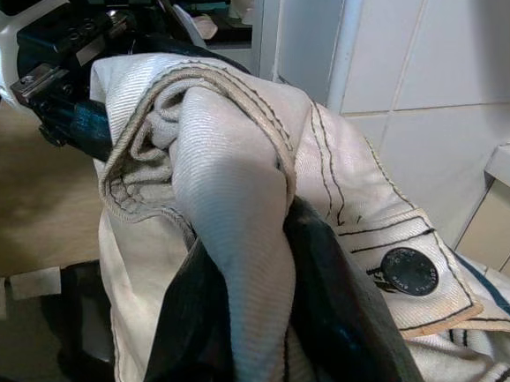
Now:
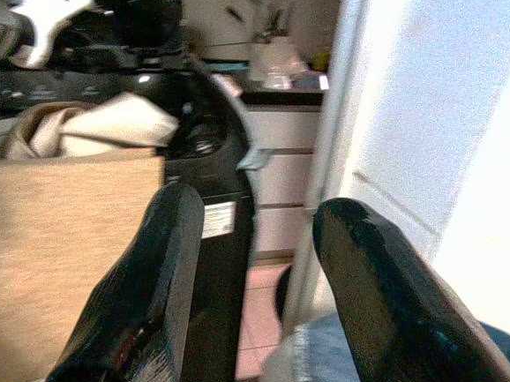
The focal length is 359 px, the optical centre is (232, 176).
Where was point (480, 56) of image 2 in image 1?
out of view
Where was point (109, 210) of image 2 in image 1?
hidden
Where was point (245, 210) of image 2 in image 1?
hidden
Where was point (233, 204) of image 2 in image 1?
hidden
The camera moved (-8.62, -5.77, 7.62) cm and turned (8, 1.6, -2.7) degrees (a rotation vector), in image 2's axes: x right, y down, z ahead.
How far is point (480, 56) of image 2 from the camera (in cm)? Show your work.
In image 1: out of view, so can't triangulate
Estimated depth ≈ 21.8 cm
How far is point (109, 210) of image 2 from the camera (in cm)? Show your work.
In image 1: hidden, so can't triangulate
Estimated depth ≈ 38.7 cm
